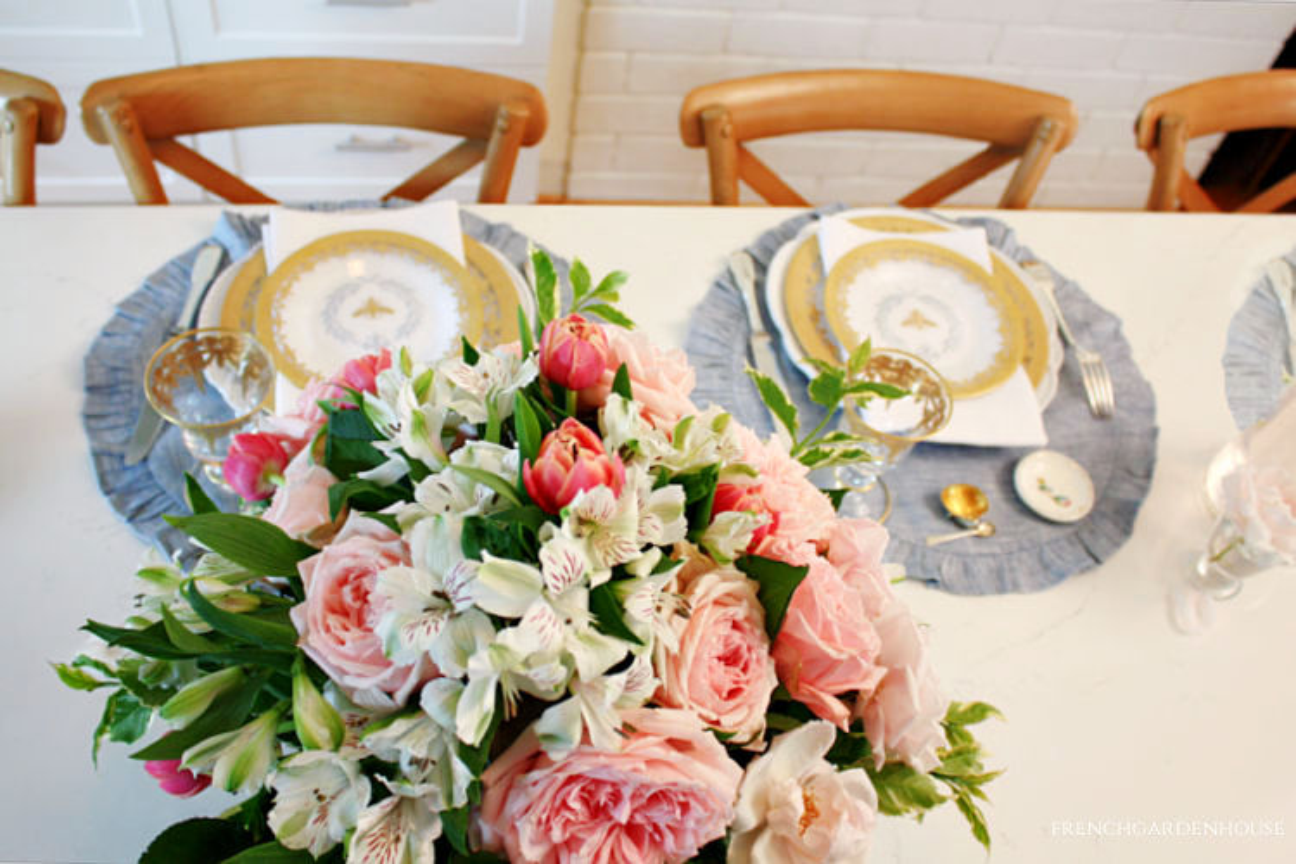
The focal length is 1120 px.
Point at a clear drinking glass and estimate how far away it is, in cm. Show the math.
Pixel: (890, 427)
Opposite edges: (852, 517), (918, 358)
Size in pixels = sqrt((918 - 852)^2 + (517 - 358)^2) = 172 px
Physical size ≈ 14.5 cm
Distance = focal length * physical size / size in pixels = 1120 * 14.5 / 172 = 94.4 cm
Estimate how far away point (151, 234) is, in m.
1.04
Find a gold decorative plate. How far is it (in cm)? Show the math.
Pixel: (481, 277)
Opposite edges: (208, 294), (529, 294)
Size in pixels = 529 - 208 = 321 px
Physical size ≈ 28.5 cm
Distance = focal length * physical size / size in pixels = 1120 * 28.5 / 321 = 99.4 cm
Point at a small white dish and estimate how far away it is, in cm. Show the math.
Pixel: (1054, 486)
Opposite edges: (1018, 463), (1092, 508)
Size in pixels = sqrt((1092 - 1018)^2 + (508 - 463)^2) = 87 px
Physical size ≈ 7.5 cm
Distance = focal length * physical size / size in pixels = 1120 * 7.5 / 87 = 96.6 cm
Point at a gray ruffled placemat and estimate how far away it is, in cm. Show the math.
Pixel: (137, 349)
Opposite edges: (92, 453), (462, 211)
Size in pixels = sqrt((462 - 92)^2 + (453 - 211)^2) = 442 px
Physical size ≈ 36.5 cm
Distance = focal length * physical size / size in pixels = 1120 * 36.5 / 442 = 92.5 cm
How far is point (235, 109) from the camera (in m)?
1.15
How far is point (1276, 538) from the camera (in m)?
0.87
